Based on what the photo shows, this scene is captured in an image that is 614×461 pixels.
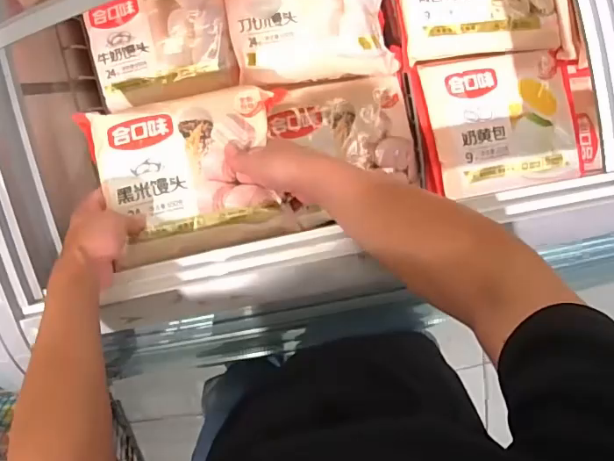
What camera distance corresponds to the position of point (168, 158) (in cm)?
60.4

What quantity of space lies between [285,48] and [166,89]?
183 millimetres

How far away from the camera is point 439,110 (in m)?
0.730

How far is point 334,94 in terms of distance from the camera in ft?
2.436

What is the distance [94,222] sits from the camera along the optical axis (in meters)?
0.524

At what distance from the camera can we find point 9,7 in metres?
0.565

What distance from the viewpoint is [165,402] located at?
1715 millimetres

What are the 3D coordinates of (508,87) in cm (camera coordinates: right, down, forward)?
(29.0, -20.6, 71.4)

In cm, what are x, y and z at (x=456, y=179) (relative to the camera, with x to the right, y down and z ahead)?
(21.3, -7.4, 74.7)

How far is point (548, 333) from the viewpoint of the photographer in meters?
0.316

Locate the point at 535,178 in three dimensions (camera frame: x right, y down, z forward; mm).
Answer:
(334, -81, 733)

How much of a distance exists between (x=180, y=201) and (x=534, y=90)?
51.6 centimetres

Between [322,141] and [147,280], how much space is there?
1.114 ft

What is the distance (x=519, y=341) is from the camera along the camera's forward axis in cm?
31.8

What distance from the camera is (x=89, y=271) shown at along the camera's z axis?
470 mm
